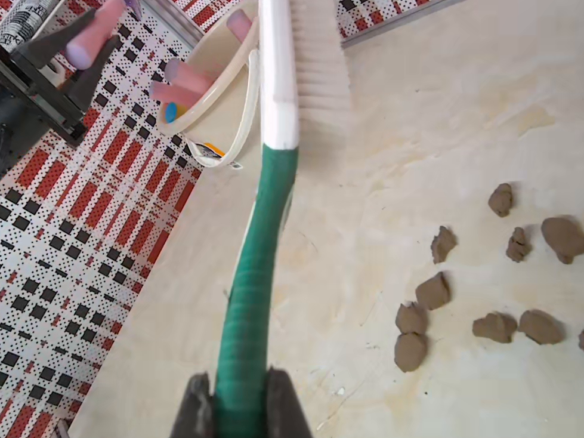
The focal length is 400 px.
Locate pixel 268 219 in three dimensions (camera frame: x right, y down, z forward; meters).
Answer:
(-0.007, 0.000, 0.107)

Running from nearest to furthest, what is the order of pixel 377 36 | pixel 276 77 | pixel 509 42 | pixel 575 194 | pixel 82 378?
pixel 276 77, pixel 575 194, pixel 509 42, pixel 377 36, pixel 82 378

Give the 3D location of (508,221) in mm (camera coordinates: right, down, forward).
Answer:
(170, -1, 353)

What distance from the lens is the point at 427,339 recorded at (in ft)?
1.146

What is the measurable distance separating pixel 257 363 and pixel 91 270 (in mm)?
735

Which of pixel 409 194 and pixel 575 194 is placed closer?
pixel 575 194

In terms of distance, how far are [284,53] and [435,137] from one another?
13.85 inches

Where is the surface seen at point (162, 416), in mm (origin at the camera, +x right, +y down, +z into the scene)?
(-169, 233, 518)

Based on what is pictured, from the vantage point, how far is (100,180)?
2.372ft

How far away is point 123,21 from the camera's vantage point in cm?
73.6

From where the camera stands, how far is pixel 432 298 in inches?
14.04

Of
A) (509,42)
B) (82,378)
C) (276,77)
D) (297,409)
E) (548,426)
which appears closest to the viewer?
(297,409)

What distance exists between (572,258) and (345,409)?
20.1 cm

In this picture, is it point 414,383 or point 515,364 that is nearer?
point 515,364

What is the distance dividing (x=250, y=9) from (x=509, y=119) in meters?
0.315

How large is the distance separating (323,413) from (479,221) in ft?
0.673

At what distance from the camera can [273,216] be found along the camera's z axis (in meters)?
0.107

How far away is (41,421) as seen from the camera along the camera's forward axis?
0.675 meters

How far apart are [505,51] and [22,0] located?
0.685 metres

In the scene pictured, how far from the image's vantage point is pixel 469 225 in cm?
37.2

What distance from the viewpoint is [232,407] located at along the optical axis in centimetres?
8.2

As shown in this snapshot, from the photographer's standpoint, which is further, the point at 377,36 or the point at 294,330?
the point at 377,36

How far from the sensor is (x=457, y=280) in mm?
356
